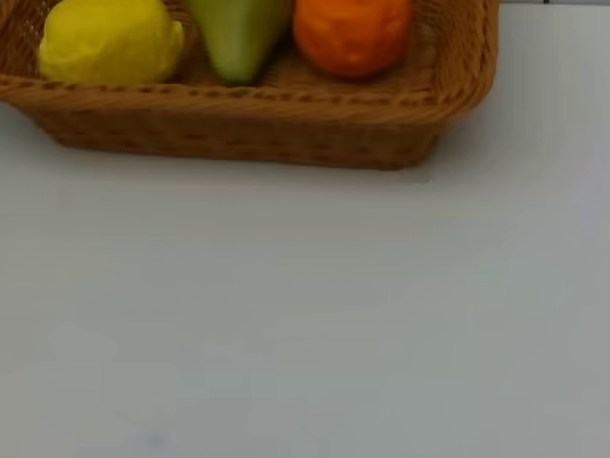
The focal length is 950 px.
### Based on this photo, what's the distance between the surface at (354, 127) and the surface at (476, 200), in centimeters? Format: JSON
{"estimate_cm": 8}

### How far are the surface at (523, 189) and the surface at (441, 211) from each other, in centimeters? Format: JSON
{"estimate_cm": 5}

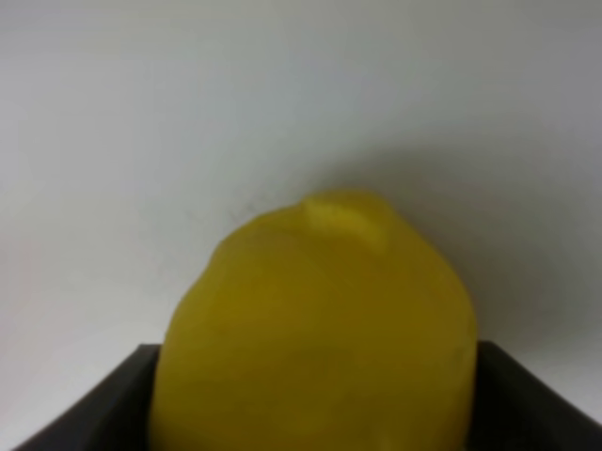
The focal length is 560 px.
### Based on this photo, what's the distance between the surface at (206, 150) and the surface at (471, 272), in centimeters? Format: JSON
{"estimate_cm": 7}

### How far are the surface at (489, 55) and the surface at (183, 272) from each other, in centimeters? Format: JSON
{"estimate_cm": 9}

